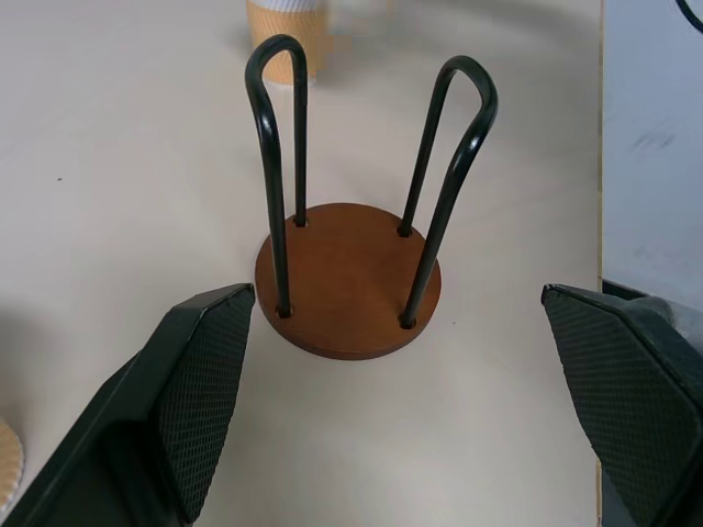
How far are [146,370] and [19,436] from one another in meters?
0.181

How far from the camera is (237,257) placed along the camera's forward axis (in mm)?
251

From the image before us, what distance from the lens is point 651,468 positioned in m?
0.066

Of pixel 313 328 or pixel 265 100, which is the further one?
pixel 313 328

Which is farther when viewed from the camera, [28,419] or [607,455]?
[28,419]

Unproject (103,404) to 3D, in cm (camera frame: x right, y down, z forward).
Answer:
(-3.5, 2.0, 6.0)

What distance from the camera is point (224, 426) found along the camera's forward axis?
0.083 metres

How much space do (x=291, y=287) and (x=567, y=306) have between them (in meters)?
0.159

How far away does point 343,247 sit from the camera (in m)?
0.250

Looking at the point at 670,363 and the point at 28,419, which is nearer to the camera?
the point at 670,363

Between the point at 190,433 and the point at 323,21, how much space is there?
1.136 feet

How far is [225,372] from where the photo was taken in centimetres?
8.5

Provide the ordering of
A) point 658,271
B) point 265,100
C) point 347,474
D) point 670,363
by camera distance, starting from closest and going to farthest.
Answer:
point 670,363
point 265,100
point 347,474
point 658,271

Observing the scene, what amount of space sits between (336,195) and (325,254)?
5.5 cm

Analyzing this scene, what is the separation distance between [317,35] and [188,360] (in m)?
0.336

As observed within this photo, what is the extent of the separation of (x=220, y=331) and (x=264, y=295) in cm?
15.0

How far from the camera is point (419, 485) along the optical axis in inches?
7.31

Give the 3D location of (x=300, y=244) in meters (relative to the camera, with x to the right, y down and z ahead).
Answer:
(-0.029, -0.012, 0.249)

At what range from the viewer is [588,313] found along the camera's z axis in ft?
0.277

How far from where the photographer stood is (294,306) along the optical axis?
22.5cm

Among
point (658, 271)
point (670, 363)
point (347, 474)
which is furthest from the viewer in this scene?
point (658, 271)

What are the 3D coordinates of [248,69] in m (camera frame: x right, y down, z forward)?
(-0.033, -0.063, 0.139)

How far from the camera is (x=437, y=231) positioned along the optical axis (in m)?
0.162
